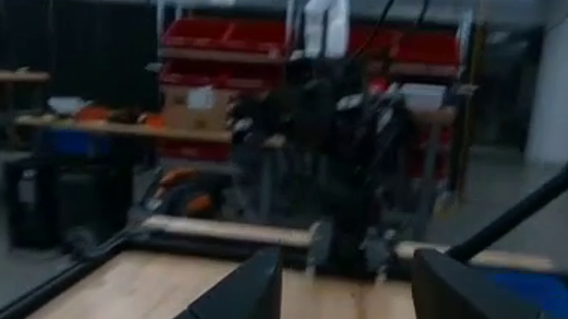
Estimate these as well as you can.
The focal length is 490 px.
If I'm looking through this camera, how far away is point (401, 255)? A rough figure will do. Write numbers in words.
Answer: Seventy-eight centimetres.
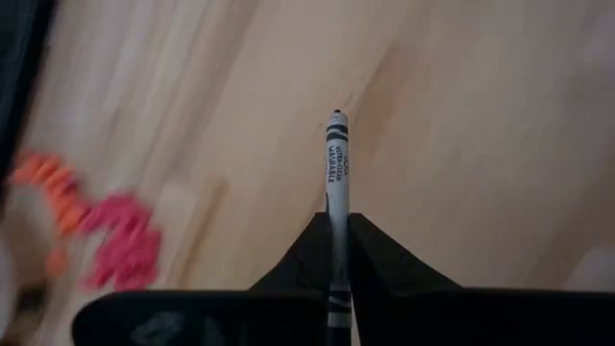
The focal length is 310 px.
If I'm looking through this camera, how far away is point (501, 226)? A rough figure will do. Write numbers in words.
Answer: Seventeen centimetres.
